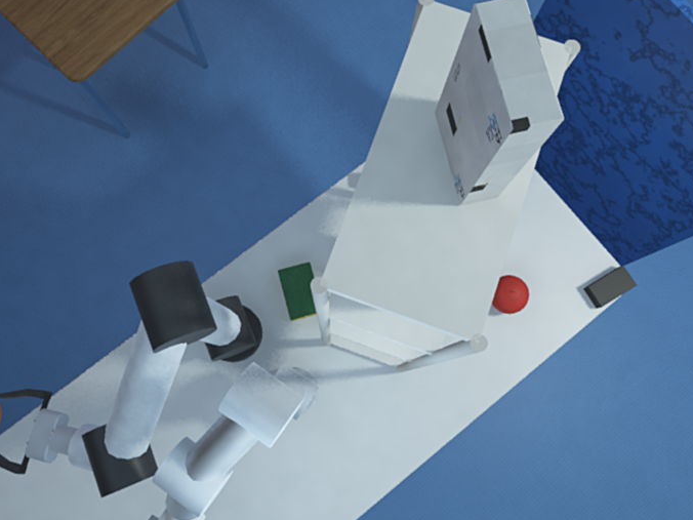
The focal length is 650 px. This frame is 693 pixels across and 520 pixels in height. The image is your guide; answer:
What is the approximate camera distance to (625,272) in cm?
132.0

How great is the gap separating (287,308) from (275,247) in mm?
137

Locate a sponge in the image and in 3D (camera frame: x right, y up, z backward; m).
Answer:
(297, 290), at (-0.098, -0.062, -1.296)

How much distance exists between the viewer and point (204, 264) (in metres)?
2.216

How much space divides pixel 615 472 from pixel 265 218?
4.694 ft

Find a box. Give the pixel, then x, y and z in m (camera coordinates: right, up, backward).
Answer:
(610, 286), at (0.534, -0.054, -1.314)

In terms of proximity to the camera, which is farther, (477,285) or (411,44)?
(411,44)

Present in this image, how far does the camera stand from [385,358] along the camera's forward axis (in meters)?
1.288

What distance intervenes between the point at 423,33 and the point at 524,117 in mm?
255

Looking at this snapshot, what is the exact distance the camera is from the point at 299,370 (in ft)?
4.139

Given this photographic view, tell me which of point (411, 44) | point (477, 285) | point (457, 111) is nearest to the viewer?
point (457, 111)

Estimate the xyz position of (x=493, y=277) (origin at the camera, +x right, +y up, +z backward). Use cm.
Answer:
(13.7, -1.6, -60.5)

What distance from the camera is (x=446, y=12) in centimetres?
65.8

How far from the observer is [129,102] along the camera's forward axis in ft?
7.637

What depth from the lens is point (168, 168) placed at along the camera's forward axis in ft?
7.484

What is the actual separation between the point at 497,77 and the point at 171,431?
1.044 meters

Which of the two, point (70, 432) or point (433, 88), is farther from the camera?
point (70, 432)

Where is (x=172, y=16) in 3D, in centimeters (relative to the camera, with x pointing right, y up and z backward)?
(-64.6, 90.3, -239.8)

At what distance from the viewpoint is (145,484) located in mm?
1248
